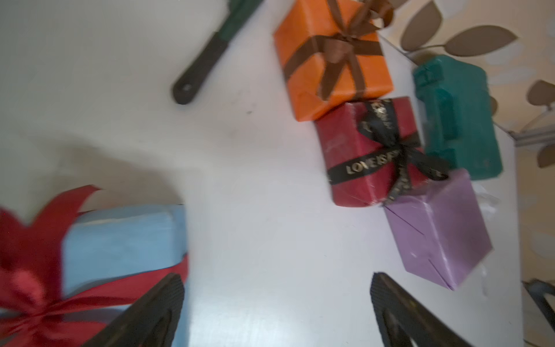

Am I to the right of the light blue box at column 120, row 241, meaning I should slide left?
yes

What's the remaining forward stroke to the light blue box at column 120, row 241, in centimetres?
The light blue box at column 120, row 241 is 4.5 centimetres ahead.

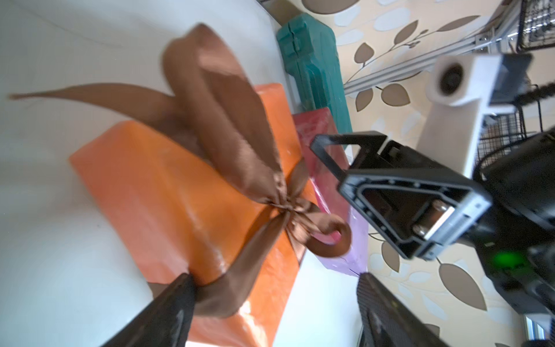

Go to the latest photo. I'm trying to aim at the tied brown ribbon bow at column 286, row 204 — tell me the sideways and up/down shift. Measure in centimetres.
Go 0.7 centimetres to the right and 0.3 centimetres up.

